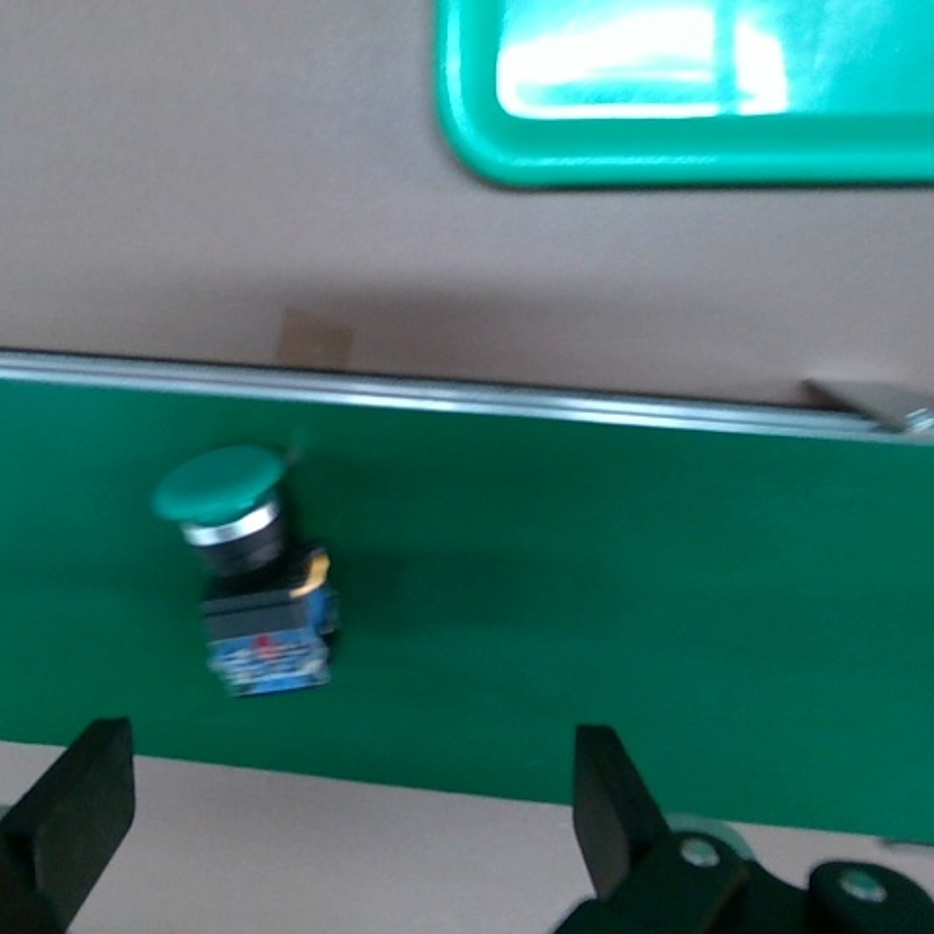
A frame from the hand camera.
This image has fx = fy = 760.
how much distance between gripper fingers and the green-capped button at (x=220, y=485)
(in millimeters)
99 mm

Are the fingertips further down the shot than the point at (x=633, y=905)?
no

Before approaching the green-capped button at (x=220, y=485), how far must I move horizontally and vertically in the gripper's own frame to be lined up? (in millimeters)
left 46 mm, then up 47 mm

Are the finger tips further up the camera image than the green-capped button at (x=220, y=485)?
no

